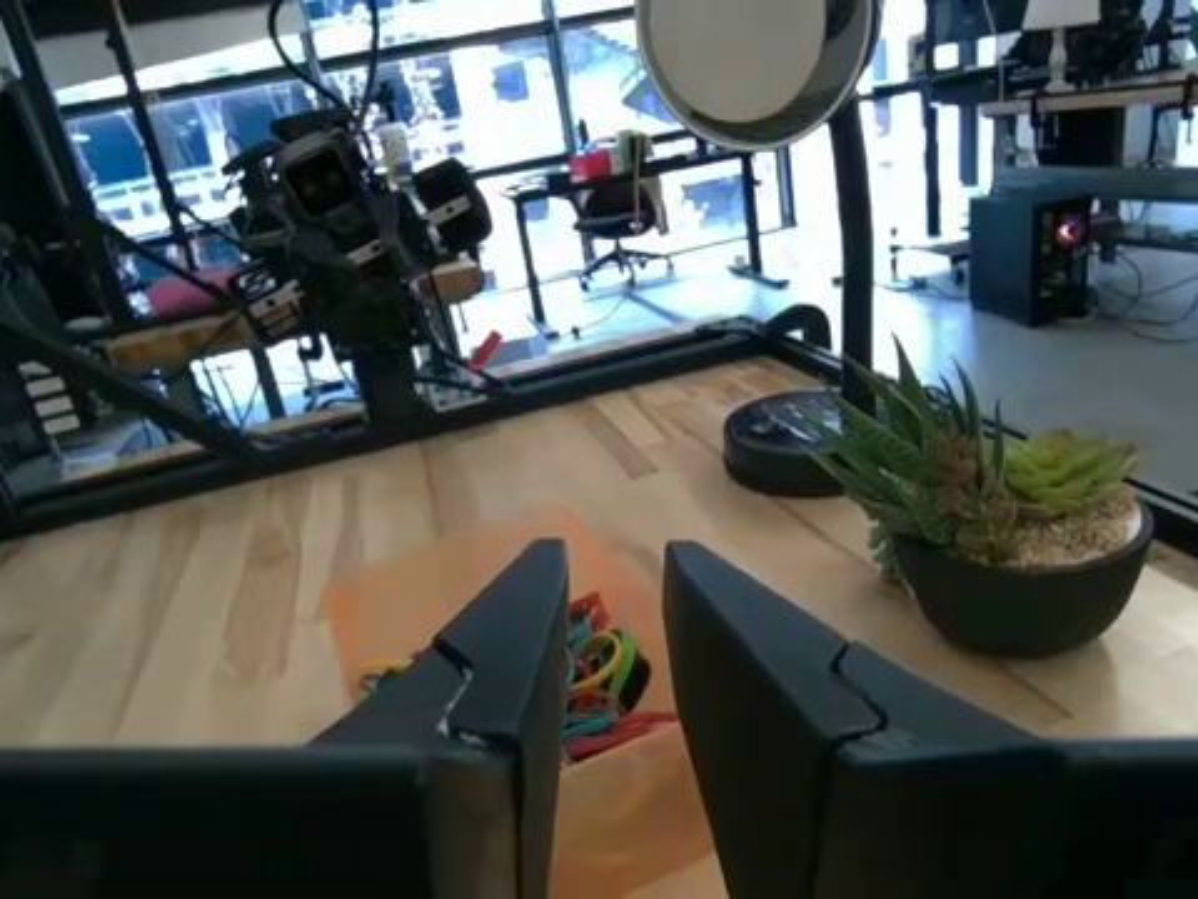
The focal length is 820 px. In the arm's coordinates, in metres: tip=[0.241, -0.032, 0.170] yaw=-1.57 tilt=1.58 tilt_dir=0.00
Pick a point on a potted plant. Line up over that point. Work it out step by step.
Potted plant: pixel (1012, 535)
Where the gripper would land: below the picture
Offset right in the picture ~ 0.151 m
Offset up in the picture ~ 0.202 m
Picture right, in the arm's axes = (cos(yaw), sin(yaw)) = (cos(-1.57), sin(-1.57)) = (0.001, -1.000)
Picture up, in the arm's axes = (-sin(yaw), cos(yaw)) = (1.000, 0.001)
Move = offset right * picture right + offset up * picture up = 0.151 * (0.001, -1.000) + 0.202 * (1.000, 0.001) = (0.202, -0.151) m
New position = tip + move = (0.241, -0.032) + (0.202, -0.151) = (0.443, -0.183) m
Length of the move = sqrt(0.202**2 + (-0.151)**2) = 0.252 m
Lined up already (within 0.02 m)? 0.252 >= 0.02, so no
